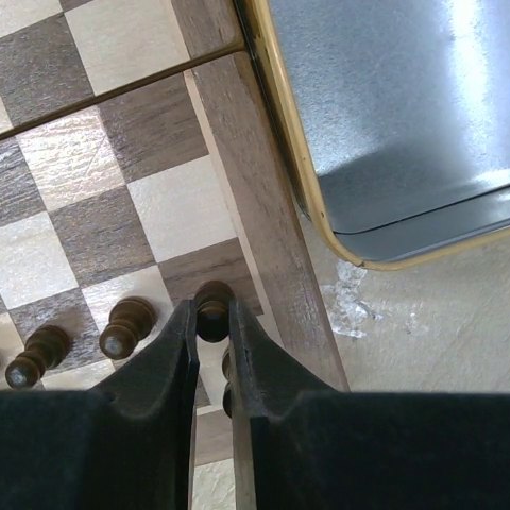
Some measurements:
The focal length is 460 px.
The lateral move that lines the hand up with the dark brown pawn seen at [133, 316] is 3 centimetres left.
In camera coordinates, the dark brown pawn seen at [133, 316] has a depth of 16 centimetres.
